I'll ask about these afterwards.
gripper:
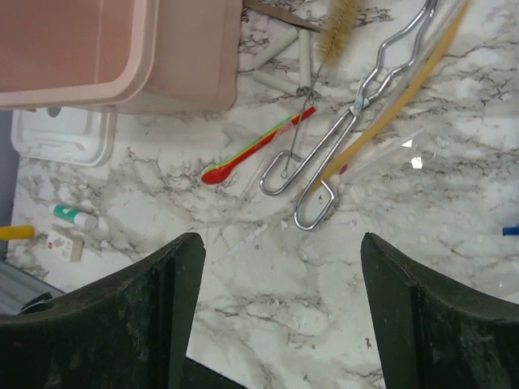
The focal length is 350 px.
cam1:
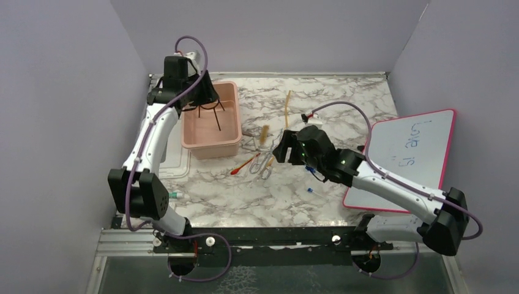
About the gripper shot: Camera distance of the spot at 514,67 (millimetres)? about 247mm
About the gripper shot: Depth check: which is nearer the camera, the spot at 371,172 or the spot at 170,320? the spot at 170,320
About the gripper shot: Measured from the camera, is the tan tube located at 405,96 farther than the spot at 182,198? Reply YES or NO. NO
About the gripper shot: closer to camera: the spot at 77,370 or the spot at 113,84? the spot at 77,370
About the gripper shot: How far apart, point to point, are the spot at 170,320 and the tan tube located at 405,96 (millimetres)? about 251mm
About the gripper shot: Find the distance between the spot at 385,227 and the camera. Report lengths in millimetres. about 295mm
